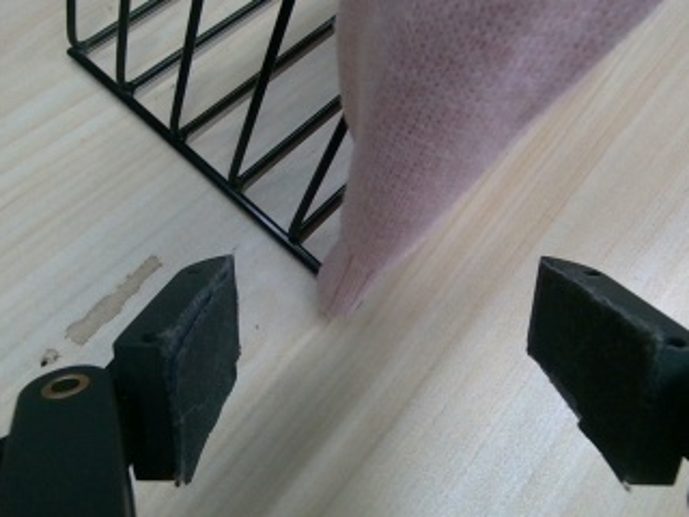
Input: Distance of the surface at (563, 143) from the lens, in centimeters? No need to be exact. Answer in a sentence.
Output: Measured from the camera, the surface at (563, 143) is 21 centimeters away.
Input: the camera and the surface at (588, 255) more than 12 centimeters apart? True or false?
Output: True
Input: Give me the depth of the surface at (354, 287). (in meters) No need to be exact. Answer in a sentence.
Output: Relative to the camera, the surface at (354, 287) sits at a depth of 0.13 meters.
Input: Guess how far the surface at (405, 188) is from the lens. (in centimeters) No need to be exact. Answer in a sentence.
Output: The distance between the lens and the surface at (405, 188) is 9 centimeters.
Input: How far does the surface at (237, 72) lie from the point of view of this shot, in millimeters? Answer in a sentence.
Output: The camera is separated from the surface at (237, 72) by 205 millimeters.
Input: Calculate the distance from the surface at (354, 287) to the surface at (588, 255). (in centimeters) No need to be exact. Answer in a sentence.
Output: The distance of the surface at (354, 287) from the surface at (588, 255) is about 11 centimeters.
